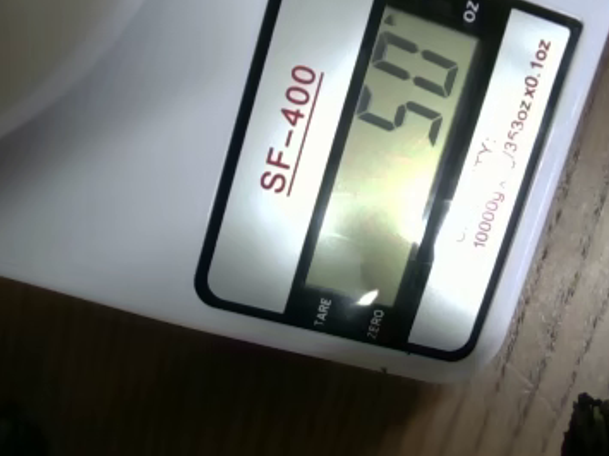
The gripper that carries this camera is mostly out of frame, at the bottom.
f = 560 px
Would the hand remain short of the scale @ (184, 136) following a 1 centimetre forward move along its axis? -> Yes
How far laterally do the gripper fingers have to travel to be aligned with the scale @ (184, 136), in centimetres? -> 2.0 left
